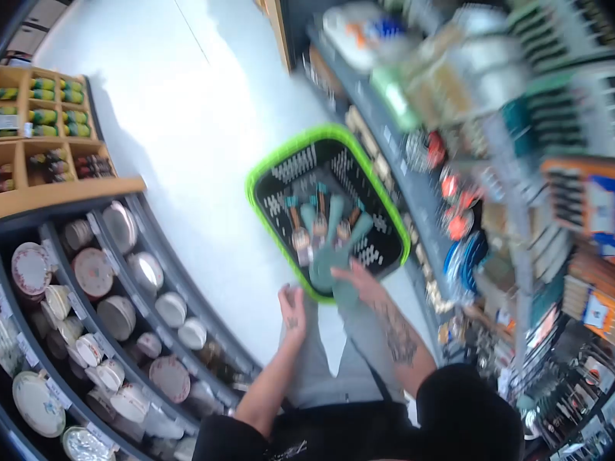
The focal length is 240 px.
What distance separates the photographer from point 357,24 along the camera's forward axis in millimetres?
575

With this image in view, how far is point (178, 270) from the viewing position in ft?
3.601

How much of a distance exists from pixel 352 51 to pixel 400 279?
106.5 cm

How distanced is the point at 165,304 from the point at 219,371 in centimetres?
46.3

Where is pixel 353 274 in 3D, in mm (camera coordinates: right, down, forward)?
(112, 109, 574)

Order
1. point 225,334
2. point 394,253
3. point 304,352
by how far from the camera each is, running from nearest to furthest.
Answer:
point 304,352 → point 394,253 → point 225,334

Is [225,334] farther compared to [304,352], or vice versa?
[225,334]

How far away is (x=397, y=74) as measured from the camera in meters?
0.591

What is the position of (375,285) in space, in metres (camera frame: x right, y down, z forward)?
(0.162, 0.130, 0.541)

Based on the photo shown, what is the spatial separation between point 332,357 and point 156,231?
3.630ft

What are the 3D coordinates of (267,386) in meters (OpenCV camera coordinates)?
(-0.083, 0.315, 0.403)

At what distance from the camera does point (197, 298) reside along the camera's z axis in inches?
44.18

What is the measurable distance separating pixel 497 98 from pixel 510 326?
26.52 inches

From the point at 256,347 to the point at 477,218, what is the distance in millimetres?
1274

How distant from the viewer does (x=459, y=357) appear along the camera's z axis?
114.0cm

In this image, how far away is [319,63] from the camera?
0.706 m

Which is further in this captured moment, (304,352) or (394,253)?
(394,253)

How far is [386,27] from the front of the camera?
1.871ft

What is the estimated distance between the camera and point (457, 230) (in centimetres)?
66.3

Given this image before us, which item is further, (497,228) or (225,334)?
(225,334)

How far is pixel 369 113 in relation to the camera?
67.2 cm

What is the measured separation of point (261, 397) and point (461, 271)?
78.2cm

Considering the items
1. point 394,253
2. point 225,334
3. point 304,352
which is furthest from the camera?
point 225,334
